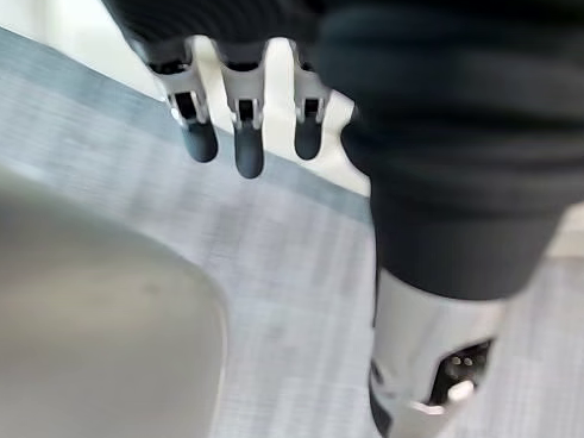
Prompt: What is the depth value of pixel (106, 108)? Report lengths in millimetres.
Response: Around 567 millimetres.

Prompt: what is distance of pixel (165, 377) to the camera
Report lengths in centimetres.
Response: The depth is 21 centimetres.

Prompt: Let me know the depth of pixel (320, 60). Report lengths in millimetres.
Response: It's about 66 millimetres away.

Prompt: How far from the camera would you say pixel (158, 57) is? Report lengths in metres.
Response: Estimated at 0.10 metres.

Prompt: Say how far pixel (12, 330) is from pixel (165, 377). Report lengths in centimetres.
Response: Around 9 centimetres.

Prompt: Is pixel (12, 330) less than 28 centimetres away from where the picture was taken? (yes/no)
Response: Yes

